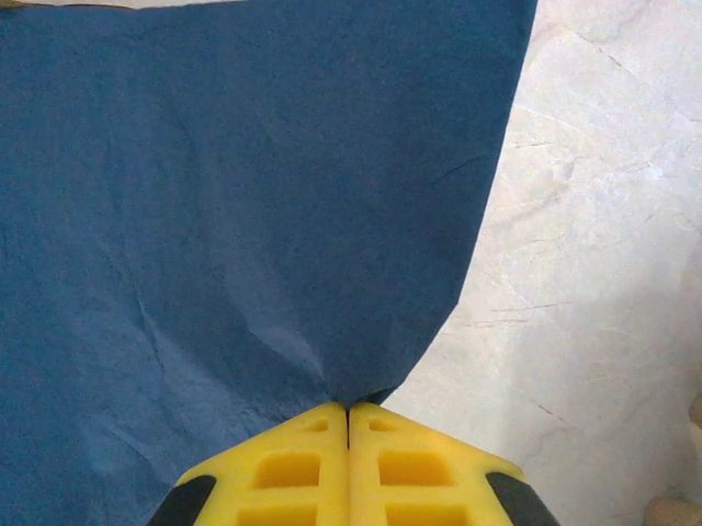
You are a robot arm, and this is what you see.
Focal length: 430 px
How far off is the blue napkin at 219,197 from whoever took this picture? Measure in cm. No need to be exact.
approx. 20cm

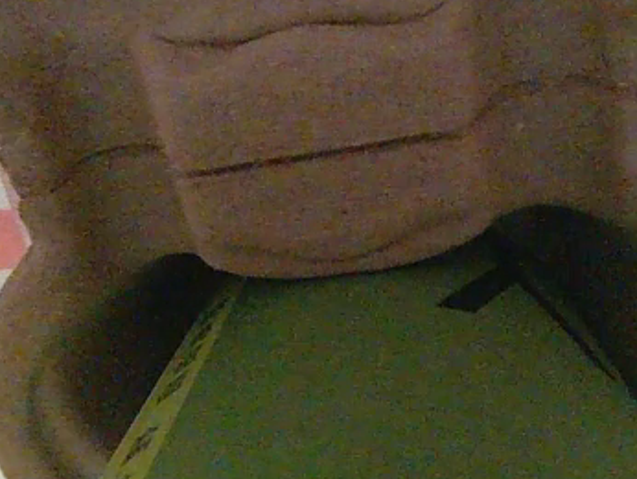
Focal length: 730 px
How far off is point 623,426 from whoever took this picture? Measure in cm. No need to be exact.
approx. 7cm

